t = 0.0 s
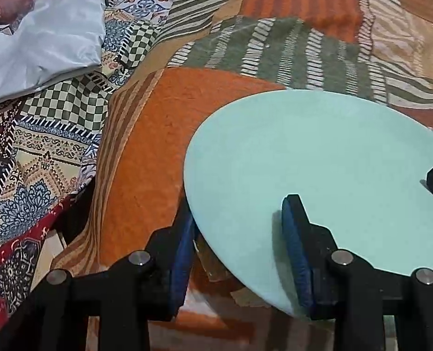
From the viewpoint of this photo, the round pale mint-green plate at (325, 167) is fifteen centimetres away.
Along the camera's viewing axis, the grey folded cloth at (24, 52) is forty centimetres out.
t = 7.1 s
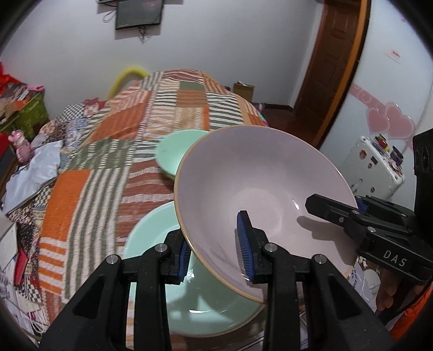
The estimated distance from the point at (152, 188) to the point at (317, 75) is two hundred thirty centimetres.
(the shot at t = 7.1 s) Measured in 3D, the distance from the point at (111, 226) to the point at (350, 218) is thirty centimetres.
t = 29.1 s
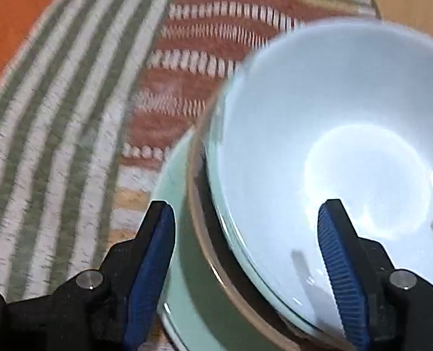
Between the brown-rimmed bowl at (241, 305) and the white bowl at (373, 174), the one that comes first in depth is the brown-rimmed bowl.
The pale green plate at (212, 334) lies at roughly fifteen centimetres from the camera.
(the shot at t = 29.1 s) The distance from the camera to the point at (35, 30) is twenty-five centimetres.
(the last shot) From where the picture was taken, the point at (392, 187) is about sixteen centimetres away.
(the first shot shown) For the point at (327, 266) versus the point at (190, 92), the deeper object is the point at (190, 92).
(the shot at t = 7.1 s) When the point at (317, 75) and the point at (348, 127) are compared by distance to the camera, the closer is the point at (348, 127).
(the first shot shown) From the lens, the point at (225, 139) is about fifteen centimetres away.
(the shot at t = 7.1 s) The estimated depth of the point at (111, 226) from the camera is twenty-two centimetres.
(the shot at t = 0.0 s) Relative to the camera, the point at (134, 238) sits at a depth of sixteen centimetres.
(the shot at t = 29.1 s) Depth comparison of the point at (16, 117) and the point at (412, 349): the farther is the point at (16, 117).
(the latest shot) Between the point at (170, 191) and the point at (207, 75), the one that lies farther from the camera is the point at (207, 75).
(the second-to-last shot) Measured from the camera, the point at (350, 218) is nine centimetres away.
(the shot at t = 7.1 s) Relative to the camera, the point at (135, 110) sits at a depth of forty-six centimetres.
